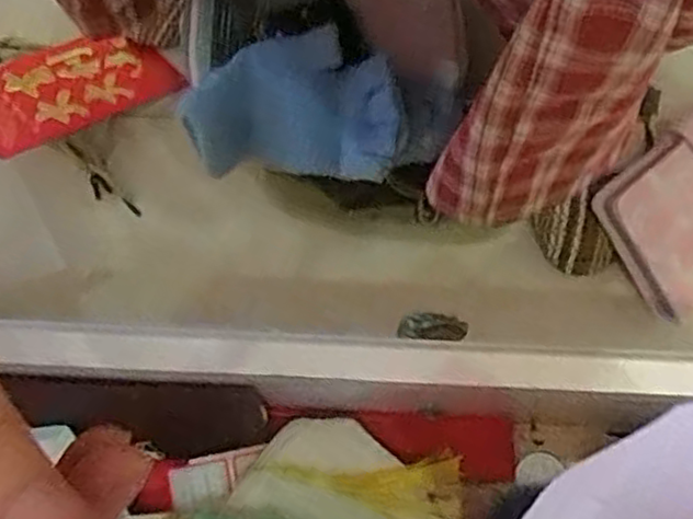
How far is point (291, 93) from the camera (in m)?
0.475
